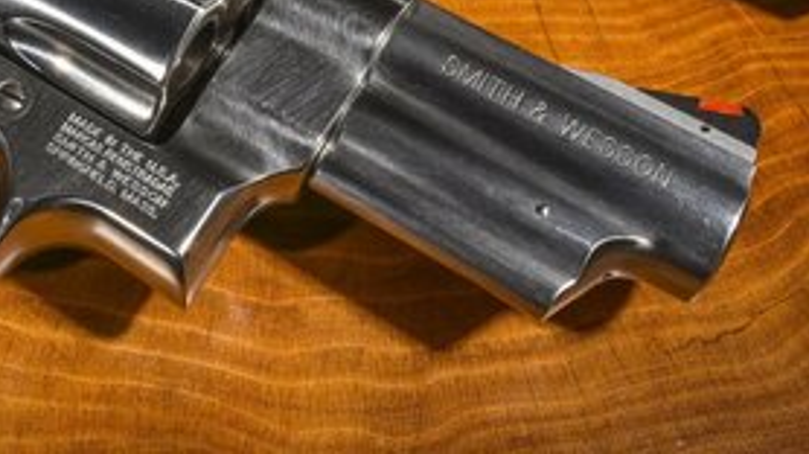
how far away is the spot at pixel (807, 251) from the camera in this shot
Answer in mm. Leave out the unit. 463
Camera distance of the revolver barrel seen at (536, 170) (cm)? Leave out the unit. 42.0
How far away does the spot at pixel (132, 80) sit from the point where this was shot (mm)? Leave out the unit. 438
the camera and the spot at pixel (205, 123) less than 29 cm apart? no
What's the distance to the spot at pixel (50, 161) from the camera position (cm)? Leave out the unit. 43.8
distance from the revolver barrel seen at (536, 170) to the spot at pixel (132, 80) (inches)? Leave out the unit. 2.7
